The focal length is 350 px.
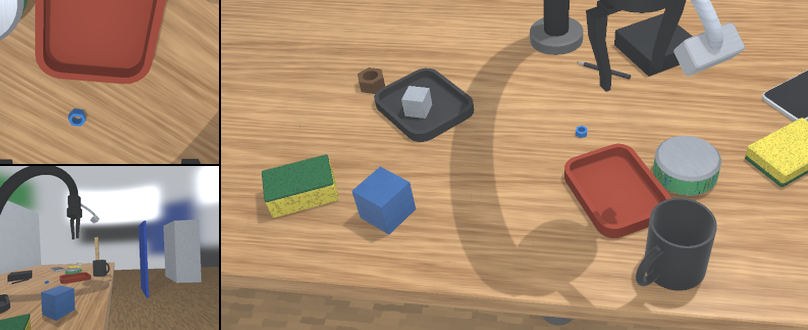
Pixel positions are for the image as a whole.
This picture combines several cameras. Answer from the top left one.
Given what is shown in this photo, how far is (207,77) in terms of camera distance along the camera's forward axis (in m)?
0.344

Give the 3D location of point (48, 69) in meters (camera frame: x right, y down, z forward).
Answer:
(-0.055, -0.011, 0.313)

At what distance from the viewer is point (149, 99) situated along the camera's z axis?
35.7 cm

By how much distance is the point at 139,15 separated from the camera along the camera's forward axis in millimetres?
304

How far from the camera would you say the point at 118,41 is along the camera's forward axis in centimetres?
31.7

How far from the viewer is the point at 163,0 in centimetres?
28.2

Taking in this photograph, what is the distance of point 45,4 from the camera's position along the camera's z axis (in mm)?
295

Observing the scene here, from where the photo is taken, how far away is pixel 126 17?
305 millimetres

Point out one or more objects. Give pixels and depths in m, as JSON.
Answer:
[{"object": "nut", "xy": [77, 120], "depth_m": 0.365}]

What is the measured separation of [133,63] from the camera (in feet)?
1.081
